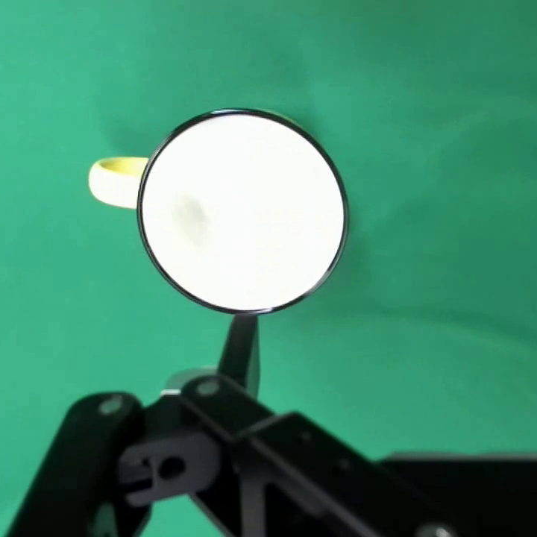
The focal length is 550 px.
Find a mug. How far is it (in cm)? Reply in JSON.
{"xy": [244, 212], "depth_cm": 25.5}
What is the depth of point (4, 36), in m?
0.300
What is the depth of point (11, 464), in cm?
39.4
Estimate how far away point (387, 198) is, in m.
0.337
